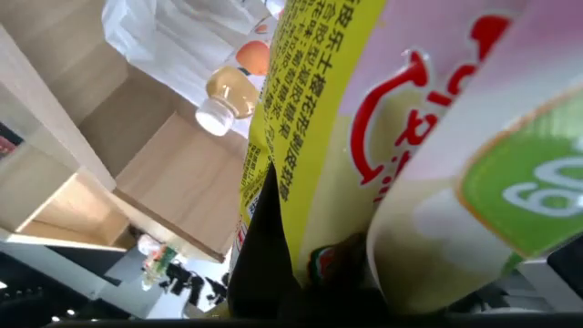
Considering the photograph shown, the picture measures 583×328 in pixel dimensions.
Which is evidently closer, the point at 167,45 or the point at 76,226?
the point at 167,45

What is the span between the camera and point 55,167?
2.159ft

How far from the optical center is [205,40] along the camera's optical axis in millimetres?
425

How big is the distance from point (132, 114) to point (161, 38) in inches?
15.34

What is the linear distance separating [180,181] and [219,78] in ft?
1.653

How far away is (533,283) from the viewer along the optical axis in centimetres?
43.1

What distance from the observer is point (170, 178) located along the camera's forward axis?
2.457 ft

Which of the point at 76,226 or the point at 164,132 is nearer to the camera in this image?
the point at 164,132

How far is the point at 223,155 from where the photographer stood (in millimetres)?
812

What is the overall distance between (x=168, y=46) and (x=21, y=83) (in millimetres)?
189

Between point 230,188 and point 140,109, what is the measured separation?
299 millimetres

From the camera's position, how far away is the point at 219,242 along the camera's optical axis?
0.766m

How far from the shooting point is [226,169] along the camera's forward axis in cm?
80.8

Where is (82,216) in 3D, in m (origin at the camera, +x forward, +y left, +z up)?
(1.126, 0.791, -0.197)

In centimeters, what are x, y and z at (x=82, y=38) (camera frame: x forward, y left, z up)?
(52.8, 37.2, 22.5)

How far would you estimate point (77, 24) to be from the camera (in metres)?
0.497

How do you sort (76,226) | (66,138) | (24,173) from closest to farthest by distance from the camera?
1. (66,138)
2. (24,173)
3. (76,226)

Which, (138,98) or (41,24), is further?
(138,98)

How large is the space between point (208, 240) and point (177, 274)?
70.9cm

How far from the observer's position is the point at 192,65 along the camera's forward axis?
1.402 ft

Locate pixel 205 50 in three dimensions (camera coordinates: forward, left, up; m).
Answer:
(0.429, 0.123, 0.164)

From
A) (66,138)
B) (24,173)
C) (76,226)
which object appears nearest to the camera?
(66,138)

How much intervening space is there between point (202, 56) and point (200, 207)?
0.439 meters
